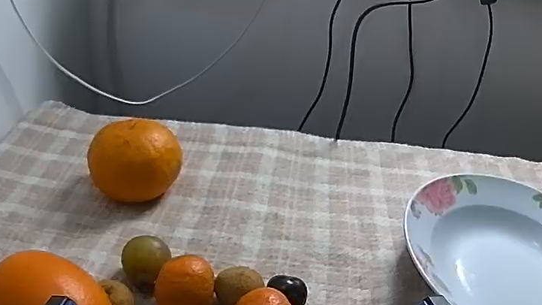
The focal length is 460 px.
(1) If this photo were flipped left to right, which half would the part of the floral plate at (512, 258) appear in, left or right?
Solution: Left
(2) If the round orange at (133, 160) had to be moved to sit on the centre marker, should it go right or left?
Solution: Right
